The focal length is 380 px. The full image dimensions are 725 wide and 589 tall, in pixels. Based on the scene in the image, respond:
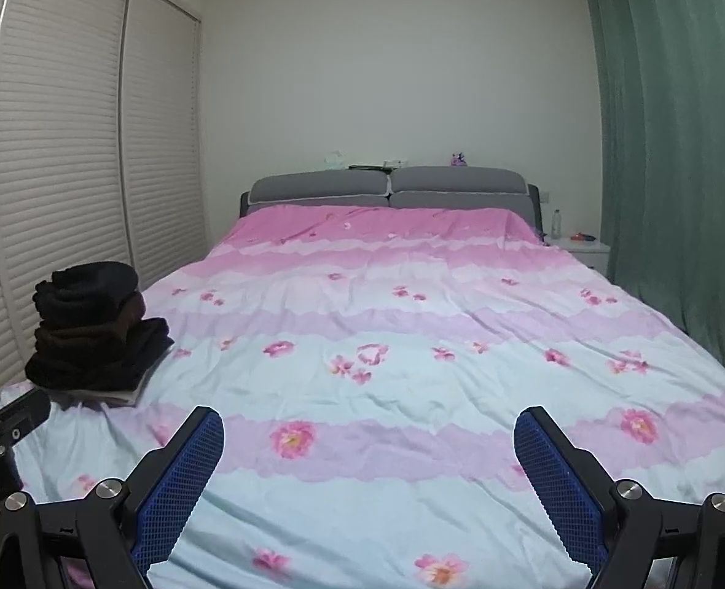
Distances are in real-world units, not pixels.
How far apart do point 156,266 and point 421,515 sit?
2211mm

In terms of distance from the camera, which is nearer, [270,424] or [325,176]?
[270,424]

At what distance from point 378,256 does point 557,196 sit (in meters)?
1.752

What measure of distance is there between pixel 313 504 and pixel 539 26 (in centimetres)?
299.8

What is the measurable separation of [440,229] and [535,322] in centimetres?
99.0

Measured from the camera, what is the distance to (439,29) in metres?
2.140

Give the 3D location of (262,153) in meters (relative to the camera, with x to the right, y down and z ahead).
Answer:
(-0.726, -1.026, 2.548)

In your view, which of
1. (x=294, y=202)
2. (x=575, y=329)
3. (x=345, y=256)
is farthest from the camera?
(x=294, y=202)

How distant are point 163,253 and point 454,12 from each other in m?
2.588

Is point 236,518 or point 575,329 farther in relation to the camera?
point 575,329

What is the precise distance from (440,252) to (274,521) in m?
1.200

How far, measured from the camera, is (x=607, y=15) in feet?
5.213

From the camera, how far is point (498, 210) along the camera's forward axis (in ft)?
6.172

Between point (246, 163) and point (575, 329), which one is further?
point (246, 163)

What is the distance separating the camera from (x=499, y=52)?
2128 millimetres

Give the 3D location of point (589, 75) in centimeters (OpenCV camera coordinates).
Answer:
(162.3, -158.5, 202.3)

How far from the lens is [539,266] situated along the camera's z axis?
122.6 centimetres

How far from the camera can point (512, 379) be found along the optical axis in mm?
671

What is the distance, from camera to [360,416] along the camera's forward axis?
0.620 m

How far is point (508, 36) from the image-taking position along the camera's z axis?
2.069m

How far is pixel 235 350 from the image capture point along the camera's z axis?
32.32 inches

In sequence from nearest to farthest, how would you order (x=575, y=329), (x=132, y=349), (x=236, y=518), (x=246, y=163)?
(x=236, y=518), (x=132, y=349), (x=575, y=329), (x=246, y=163)

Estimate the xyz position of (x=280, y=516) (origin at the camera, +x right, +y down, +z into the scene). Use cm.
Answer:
(-10.4, 27.9, 40.9)
